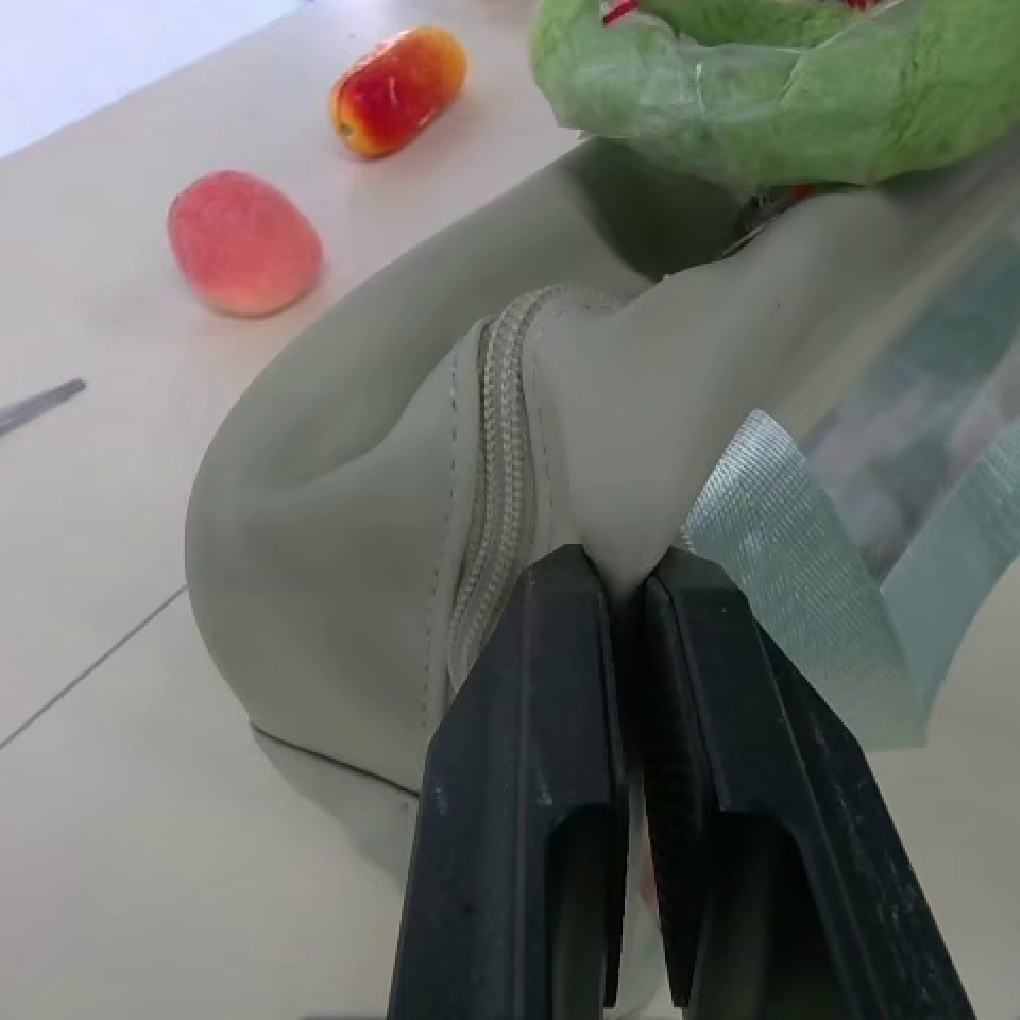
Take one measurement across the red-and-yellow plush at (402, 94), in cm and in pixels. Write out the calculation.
Actual span: about 4.6 cm
Opposite edges: (367, 56), (428, 121)
Span in the image = sqrt((428 - 367)^2 + (121 - 56)^2) = 89 px
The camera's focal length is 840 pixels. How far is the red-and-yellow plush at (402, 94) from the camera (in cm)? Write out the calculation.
Distance from the camera = focal length * actual span / span in the image = 840 * 4.6 / 89 = 43.4 cm
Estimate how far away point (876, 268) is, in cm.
12.6
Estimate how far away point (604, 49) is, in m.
0.119
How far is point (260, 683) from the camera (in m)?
0.136
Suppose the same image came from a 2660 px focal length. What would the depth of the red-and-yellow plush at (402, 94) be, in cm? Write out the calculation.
Distance from the camera = focal length * actual span / span in the image = 2660 * 4.6 / 89 = 137.5 cm
